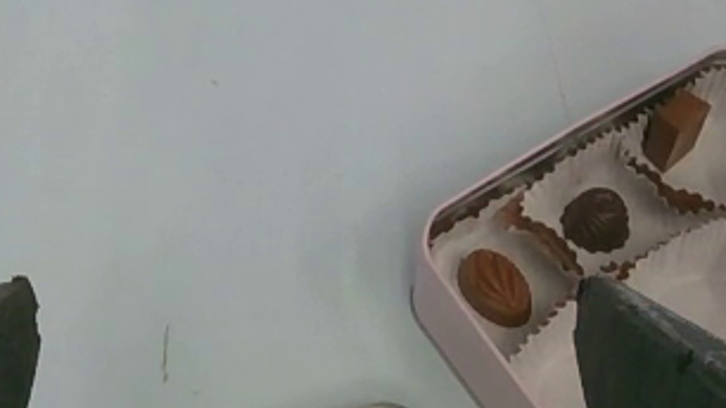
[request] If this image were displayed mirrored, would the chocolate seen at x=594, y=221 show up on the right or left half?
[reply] Left.
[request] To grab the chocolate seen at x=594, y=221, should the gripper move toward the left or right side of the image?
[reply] Right.
